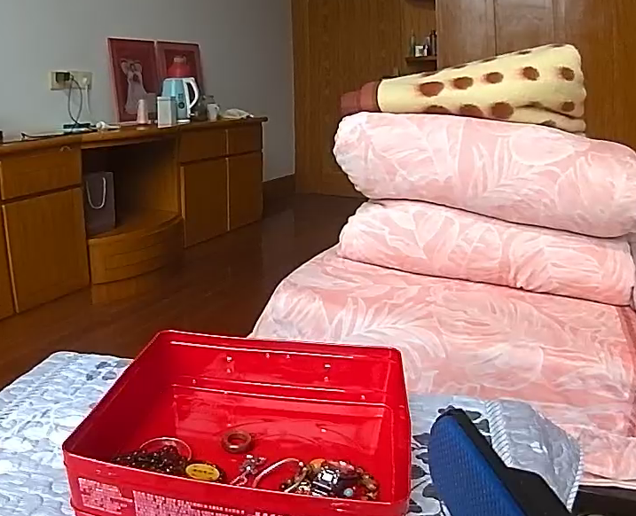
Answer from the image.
Q: How far would I have to move to get from pixel (175, 109) to pixel (463, 248) in a straight line, in centimetres? Say it as you would aloud.
A: One hundred eighty-six centimetres.
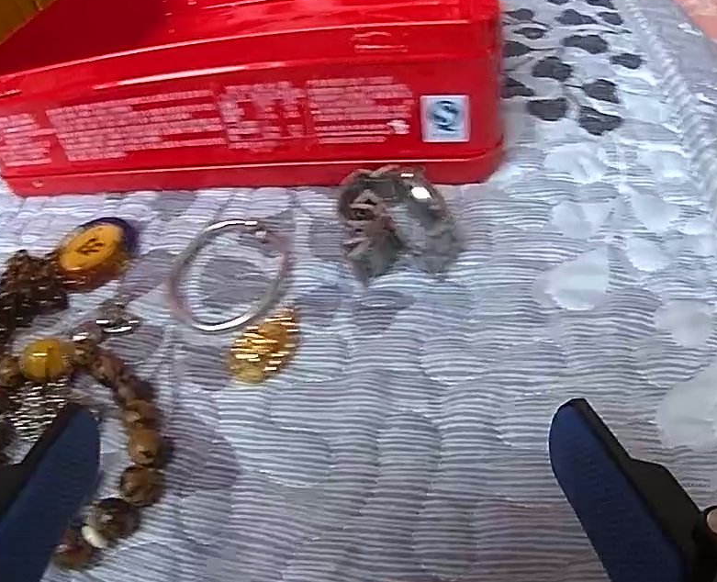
Q: How far would I have to move to get from pixel (543, 284) to pixel (16, 551) in a straight line, in centimetres? Say it as you would aloud.
A: Sixteen centimetres.
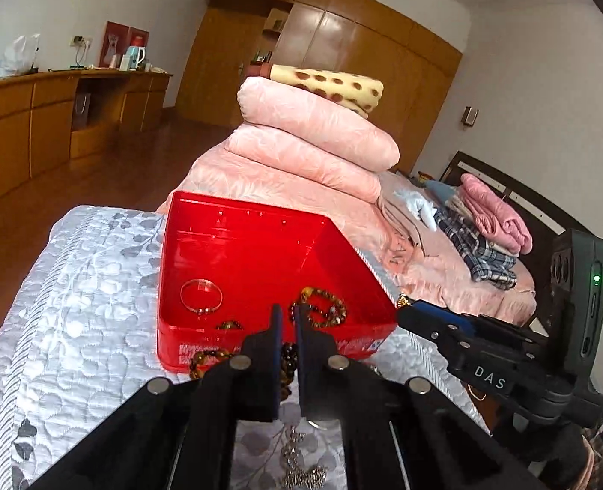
Q: How far would I have to move to get from pixel (484, 232) to pixel (195, 53) in a straight line, in centimetres? Say it as you would aloud.
A: Four hundred seventeen centimetres.
